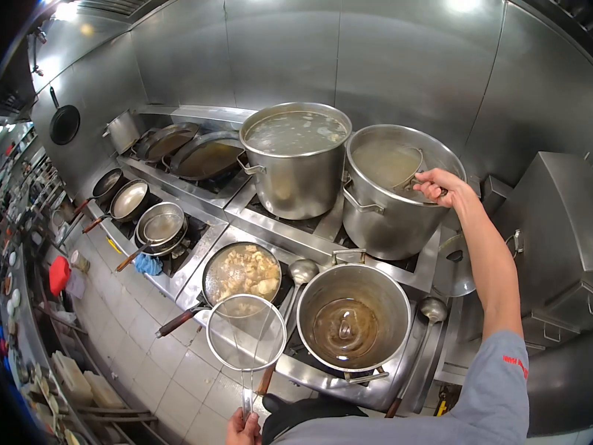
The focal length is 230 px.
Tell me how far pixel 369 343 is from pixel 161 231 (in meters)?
0.926

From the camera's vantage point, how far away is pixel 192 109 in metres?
1.176

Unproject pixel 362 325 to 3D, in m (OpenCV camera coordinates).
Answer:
(0.214, 0.344, 0.684)

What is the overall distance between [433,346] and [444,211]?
471mm

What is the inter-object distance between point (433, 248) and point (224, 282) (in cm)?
75.2

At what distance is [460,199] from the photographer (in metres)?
0.361

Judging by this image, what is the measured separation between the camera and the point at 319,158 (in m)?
0.685

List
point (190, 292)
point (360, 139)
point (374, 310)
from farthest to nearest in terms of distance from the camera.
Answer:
1. point (190, 292)
2. point (374, 310)
3. point (360, 139)

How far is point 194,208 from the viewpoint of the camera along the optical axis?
1.050 meters

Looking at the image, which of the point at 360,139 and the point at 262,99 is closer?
the point at 360,139

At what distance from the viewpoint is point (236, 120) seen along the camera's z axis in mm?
1081

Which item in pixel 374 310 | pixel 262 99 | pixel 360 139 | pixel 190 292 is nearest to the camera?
pixel 360 139

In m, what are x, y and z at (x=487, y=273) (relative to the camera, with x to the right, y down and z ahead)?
(0.313, 0.085, 0.271)

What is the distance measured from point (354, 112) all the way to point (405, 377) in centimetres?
98.0

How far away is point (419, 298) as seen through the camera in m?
0.703

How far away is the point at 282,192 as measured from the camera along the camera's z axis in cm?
79.4

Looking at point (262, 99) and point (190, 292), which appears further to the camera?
point (262, 99)

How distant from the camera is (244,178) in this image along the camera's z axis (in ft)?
3.298

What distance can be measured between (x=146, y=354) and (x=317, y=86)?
1994mm

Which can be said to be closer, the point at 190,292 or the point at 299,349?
the point at 299,349

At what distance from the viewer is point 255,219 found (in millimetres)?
892

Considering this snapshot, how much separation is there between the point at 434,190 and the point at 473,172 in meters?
0.523

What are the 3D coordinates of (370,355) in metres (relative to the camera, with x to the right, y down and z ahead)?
(0.220, 0.413, 0.593)
